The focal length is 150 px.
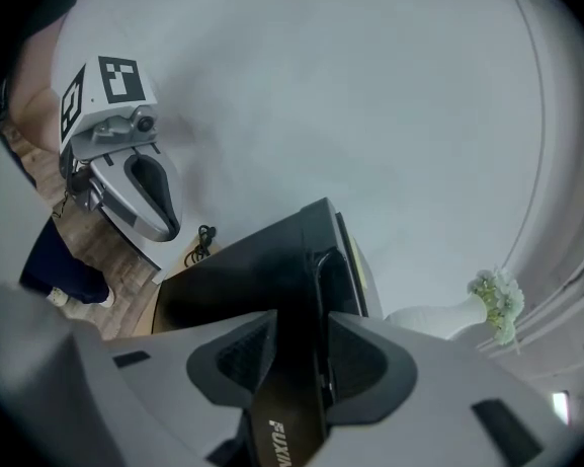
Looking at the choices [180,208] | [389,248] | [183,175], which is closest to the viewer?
[180,208]

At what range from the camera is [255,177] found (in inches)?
16.36

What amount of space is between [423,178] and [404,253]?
0.308 metres

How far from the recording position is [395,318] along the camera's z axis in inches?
9.39

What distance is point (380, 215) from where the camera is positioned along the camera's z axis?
1.415ft

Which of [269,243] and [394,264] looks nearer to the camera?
[269,243]

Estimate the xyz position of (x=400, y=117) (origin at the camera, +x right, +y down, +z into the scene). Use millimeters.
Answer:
(249, -277, 259)

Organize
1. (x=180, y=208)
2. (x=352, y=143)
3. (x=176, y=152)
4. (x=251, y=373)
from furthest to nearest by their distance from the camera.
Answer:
(x=176, y=152), (x=352, y=143), (x=180, y=208), (x=251, y=373)

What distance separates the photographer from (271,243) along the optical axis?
150 mm

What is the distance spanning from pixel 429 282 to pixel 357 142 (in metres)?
0.799

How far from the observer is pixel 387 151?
1.040 feet

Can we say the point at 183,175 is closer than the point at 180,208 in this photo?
No

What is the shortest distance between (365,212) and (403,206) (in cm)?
12.2

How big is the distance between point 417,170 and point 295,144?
338 millimetres

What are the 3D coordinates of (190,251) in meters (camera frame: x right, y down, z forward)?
(-0.351, 0.061, 0.480)

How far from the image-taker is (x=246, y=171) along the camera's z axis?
407 mm

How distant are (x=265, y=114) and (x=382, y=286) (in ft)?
2.693

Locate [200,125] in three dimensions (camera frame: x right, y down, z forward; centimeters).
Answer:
(-24.8, -29.1, 33.3)

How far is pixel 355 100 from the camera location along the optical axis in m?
0.262

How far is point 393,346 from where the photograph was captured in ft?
0.160

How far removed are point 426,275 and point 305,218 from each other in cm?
80.7

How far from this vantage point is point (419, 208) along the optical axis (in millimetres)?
391

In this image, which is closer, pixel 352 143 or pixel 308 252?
pixel 308 252
